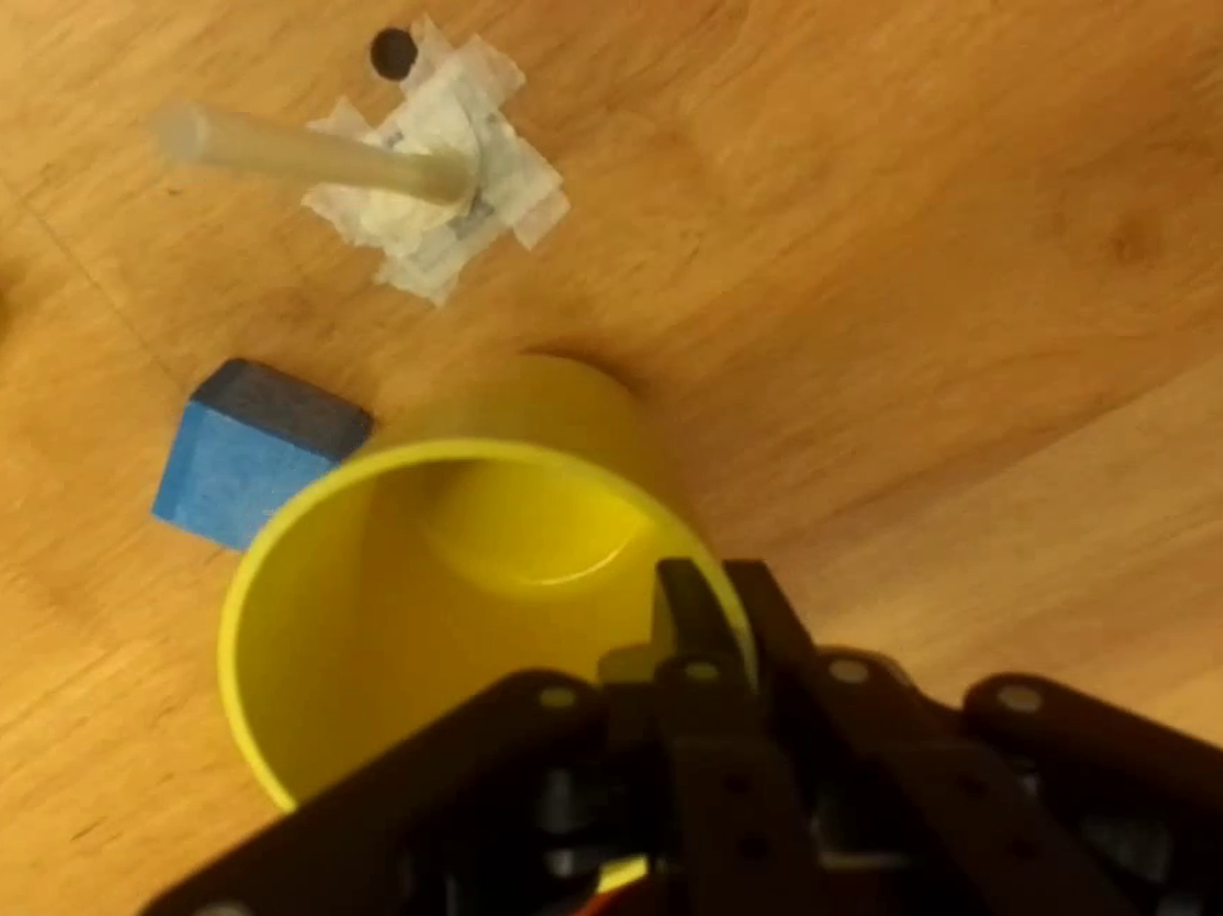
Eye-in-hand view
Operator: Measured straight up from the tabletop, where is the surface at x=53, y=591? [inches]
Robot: 0.0
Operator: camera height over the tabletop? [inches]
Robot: 8.5
